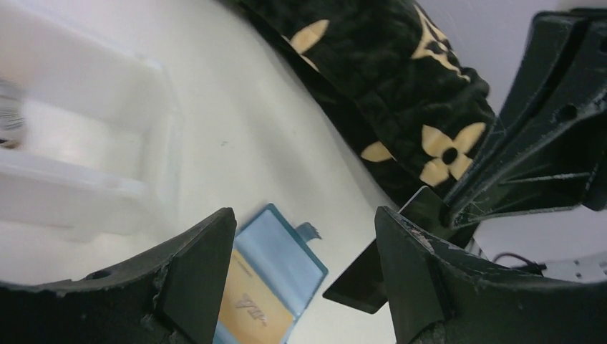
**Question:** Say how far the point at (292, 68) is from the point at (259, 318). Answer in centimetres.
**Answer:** Approx. 44.3 centimeters

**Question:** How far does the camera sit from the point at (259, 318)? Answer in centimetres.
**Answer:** Approx. 26.1 centimeters

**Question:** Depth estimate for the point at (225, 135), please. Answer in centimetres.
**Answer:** Approx. 36.2 centimeters

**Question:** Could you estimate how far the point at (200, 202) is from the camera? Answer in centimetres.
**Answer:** Approx. 29.3 centimeters

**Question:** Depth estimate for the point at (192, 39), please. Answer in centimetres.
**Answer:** Approx. 41.2 centimeters

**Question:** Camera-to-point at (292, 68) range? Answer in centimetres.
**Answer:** Approx. 57.1 centimeters

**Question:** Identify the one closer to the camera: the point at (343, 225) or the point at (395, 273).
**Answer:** The point at (395, 273)

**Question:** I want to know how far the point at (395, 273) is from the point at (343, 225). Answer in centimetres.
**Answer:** Approx. 32.0 centimeters

